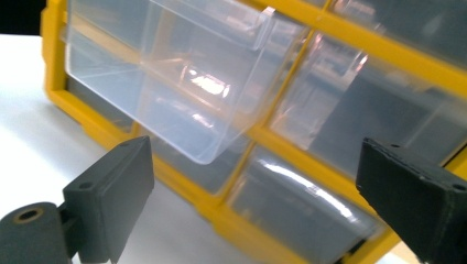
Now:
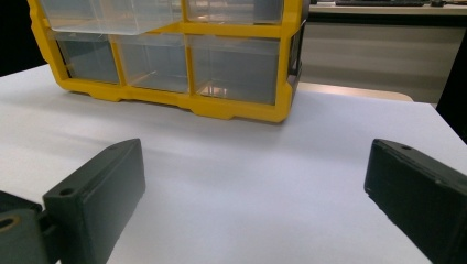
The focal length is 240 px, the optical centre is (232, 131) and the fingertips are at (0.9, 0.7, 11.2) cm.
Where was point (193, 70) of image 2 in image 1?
[236, 182]
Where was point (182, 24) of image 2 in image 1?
[257, 129]
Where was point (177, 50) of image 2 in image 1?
[232, 154]
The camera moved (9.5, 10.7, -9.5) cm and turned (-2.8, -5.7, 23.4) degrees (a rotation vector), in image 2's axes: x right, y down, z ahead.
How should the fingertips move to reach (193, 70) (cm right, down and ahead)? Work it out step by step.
Same point in image 1: (236, 182)
Lens distortion: small
Corrected for the turn = (236, 182) rotated by (2.8, 5.7, -23.4) degrees = (277, 160)
Parallax in y = 160 - 70 = 90 px
Pixels from centre = 160 - 131 = 29 px
Depth = (focal length * move down - pixels from centre * move ahead) / parallax = (240 * 10.7 - 29 * (-9.5)) / 90 = (2568 - (-275.5)) / 90 = 2843.5 / 90 = 31.6 cm
Right of the camera = (x - centre x) * depth / focal length = (193 - 232) * 31.6 / 240 = -5.1 cm
Down from the camera = (y - centre y) * depth / focal length = (70 - 131) * 31.6 / 240 = -8.0 cm
Offset = (right, down, depth) - fingertips = (-5.1, -8.0, 31.6) - (0.9, 0.7, 11.2) = (-6.0, -8.7, 20.4) cm
Between the fingers? no
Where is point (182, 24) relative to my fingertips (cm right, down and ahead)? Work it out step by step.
Same point in image 1: (257, 129)
Lens distortion: small
Corrected for the turn = (257, 129) rotated by (2.8, 5.7, -23.4) degrees = (276, 103)
Parallax in x = 276 - 182 = 94 px
Pixels from centre = 276 - 232 = 44 px
Depth = (focal length * move right - pixels from centre * move ahead) / parallax = (240 * 9.5 - 44 * (-9.5)) / 94 = (2280 - (-418)) / 94 = 2698 / 94 = 28.7 cm
Right of the camera ≈ -6.1 cm
Down from the camera ≈ -12.9 cm
Offset = (right, down, depth) - fingertips = (-6.1, -12.9, 28.7) - (0.9, 0.7, 11.2) = (-7.0, -13.6, 17.5) cm
Between the fingers? no
